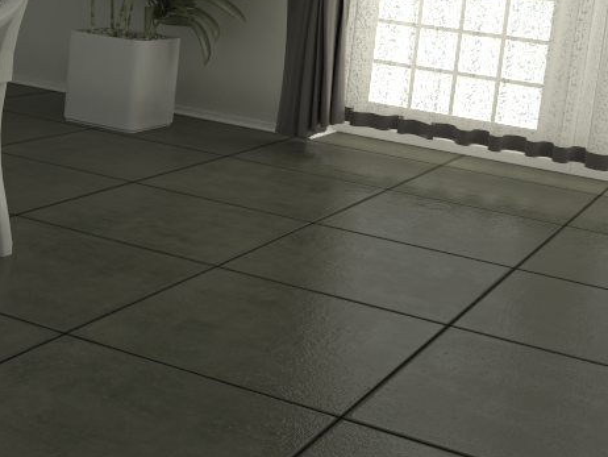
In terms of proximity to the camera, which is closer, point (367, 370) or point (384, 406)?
point (384, 406)

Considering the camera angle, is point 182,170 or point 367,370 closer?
point 367,370

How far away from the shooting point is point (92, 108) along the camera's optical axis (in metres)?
4.40

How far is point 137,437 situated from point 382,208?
1.85m

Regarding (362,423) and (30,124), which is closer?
(362,423)

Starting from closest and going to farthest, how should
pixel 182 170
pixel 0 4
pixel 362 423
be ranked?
pixel 362 423
pixel 0 4
pixel 182 170

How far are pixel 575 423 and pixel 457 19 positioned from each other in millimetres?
2413

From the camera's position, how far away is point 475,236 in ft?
11.3

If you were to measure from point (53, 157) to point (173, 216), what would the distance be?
2.47 feet

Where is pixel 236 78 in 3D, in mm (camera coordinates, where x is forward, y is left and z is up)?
(4784, 280, 621)

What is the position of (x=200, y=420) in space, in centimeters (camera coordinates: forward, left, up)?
(199, 17, -32)

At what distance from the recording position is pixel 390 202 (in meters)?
3.74

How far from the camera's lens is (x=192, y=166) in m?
3.92

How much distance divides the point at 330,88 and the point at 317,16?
0.27 m

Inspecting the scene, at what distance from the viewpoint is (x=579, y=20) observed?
13.4 feet

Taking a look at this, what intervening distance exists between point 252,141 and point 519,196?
1.05 m

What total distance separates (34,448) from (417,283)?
1.30m

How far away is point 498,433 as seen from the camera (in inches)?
82.5

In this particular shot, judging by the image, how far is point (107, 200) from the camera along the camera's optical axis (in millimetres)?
3338

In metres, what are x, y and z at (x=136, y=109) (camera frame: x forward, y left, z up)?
(4.35, 0.63, 0.45)

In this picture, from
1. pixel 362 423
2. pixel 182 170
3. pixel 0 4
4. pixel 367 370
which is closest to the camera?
pixel 362 423

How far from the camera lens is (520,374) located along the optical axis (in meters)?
2.39

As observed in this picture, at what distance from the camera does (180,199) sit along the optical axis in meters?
3.45
